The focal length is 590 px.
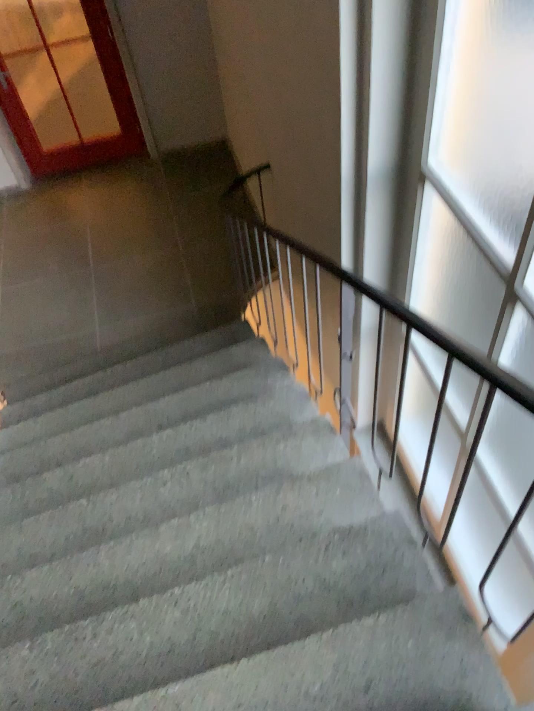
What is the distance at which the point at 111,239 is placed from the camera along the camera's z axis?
485cm

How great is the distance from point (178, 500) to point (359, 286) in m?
1.08

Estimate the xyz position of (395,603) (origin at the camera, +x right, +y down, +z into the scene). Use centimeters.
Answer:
(36, 72, 166)

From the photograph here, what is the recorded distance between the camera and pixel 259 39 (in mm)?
3074

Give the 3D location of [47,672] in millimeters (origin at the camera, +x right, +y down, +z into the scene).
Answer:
(-637, 946, 1721)

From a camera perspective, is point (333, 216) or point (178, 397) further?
point (178, 397)

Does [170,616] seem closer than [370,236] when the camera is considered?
Yes

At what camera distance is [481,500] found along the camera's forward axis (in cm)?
216

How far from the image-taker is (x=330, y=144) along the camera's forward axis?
2391 millimetres

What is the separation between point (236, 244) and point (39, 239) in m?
2.27

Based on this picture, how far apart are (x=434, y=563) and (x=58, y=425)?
2.14m

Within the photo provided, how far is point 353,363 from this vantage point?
3.03 meters

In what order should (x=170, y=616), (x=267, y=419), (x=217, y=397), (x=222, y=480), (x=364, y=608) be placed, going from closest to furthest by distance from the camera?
(x=364, y=608) → (x=170, y=616) → (x=222, y=480) → (x=267, y=419) → (x=217, y=397)

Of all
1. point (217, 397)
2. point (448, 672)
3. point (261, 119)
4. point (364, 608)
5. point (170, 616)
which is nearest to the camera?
point (448, 672)

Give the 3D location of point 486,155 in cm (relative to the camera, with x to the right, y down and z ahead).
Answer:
(68, -59, 180)

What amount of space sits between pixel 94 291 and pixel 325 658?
11.6 ft

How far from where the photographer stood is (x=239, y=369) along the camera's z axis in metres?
3.07

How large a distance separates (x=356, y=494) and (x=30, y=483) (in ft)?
5.01

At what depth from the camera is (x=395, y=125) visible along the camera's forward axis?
6.91 ft

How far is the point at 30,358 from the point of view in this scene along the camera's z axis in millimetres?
4105

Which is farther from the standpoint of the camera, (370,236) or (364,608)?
(370,236)

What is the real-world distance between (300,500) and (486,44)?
1614 mm

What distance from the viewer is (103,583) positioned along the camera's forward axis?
199 cm
